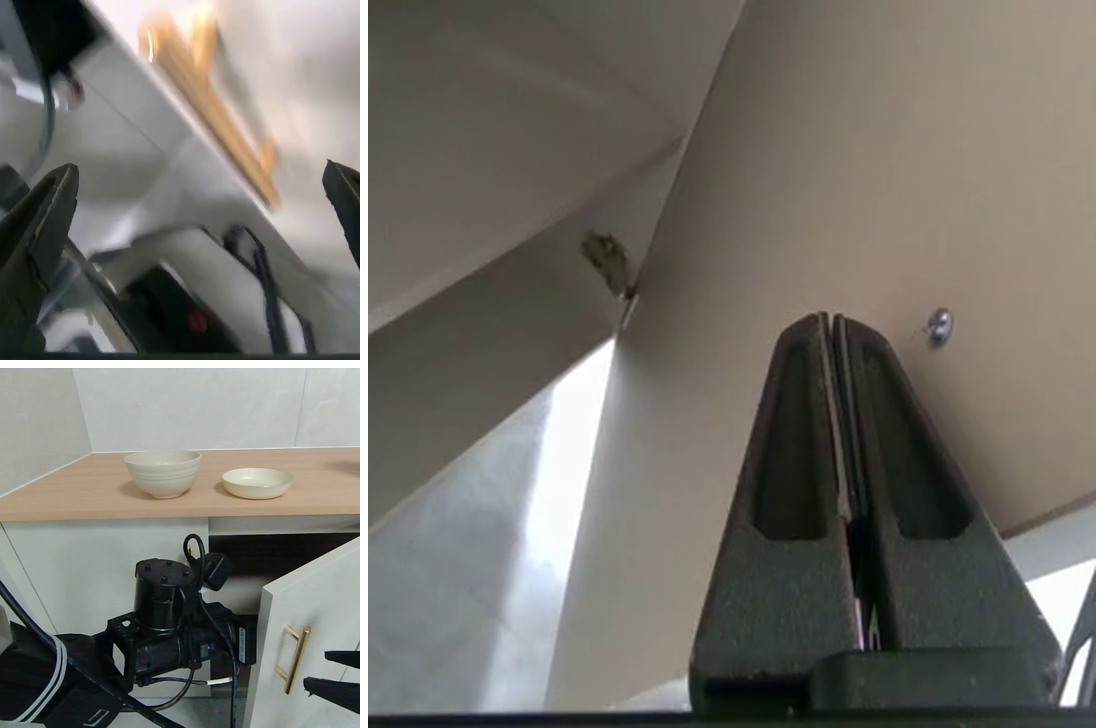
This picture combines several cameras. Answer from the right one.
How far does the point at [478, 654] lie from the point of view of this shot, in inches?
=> I'd estimate 26.0 inches.
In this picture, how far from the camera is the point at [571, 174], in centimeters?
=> 44.6 centimeters.
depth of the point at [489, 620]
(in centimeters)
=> It's about 68.0 centimeters away.
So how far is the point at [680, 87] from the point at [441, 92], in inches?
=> Just about 6.2 inches.
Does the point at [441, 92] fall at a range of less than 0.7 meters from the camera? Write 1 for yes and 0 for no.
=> 1
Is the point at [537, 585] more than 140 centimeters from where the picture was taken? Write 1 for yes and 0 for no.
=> 0
